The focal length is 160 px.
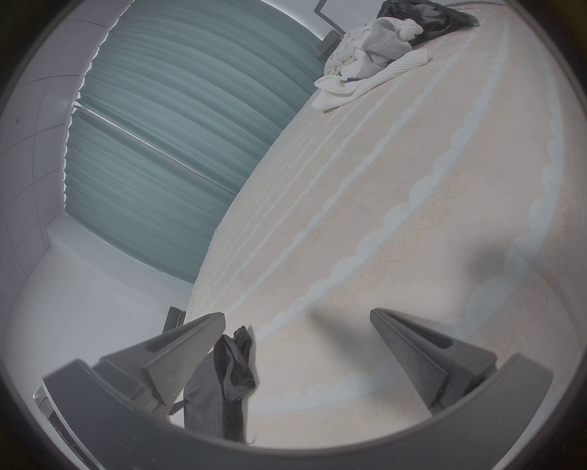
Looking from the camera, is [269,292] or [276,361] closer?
[276,361]

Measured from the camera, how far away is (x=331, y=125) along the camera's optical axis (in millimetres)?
288

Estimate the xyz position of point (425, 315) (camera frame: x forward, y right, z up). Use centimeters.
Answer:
(6.0, 6.7, -4.0)

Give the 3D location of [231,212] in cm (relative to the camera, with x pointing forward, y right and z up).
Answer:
(95.9, -39.3, 15.0)

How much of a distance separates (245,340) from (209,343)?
11.4 cm

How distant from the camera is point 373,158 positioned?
0.470 feet

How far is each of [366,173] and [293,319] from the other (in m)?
0.157

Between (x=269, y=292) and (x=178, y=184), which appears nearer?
(x=269, y=292)

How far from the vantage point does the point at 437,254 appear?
6.9 cm

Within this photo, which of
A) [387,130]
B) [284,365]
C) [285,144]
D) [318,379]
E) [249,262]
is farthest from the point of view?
[285,144]

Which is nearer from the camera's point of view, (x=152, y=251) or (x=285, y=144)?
(x=285, y=144)

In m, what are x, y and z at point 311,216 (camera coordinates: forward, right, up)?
(0.190, 0.022, 0.023)

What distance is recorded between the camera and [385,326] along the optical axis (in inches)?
2.66

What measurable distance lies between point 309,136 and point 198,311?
25.97 inches

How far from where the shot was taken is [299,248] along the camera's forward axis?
17.9cm

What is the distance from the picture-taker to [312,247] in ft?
0.530

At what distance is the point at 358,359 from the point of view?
76mm

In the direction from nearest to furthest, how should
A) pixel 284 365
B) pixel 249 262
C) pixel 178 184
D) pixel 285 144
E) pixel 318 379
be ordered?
pixel 318 379 → pixel 284 365 → pixel 249 262 → pixel 285 144 → pixel 178 184

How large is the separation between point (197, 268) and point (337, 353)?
7.826 ft

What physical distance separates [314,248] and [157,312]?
104.82 inches

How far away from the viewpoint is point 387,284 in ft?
0.281

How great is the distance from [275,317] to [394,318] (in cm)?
12.3

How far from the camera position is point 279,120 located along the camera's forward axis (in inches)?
47.99
